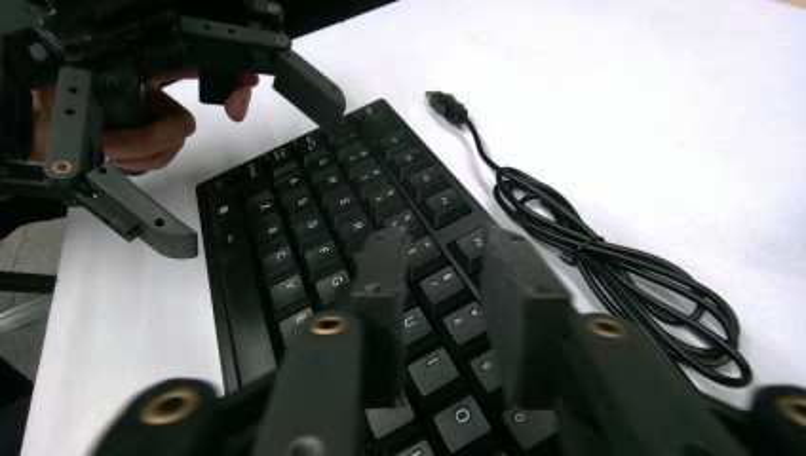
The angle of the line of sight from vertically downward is 42 degrees.
